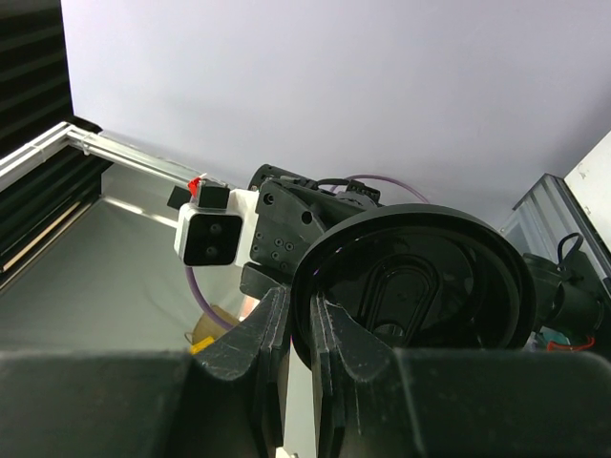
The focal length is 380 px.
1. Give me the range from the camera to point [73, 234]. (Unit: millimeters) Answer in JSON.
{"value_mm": 2804}
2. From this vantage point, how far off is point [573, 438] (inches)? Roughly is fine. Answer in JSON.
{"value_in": 1}
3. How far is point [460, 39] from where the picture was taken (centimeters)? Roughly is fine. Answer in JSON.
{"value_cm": 56}
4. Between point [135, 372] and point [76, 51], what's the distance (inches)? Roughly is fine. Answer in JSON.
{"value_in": 34}
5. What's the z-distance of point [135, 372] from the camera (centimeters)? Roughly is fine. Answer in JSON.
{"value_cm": 3}
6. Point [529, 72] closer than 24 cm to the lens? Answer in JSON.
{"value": false}
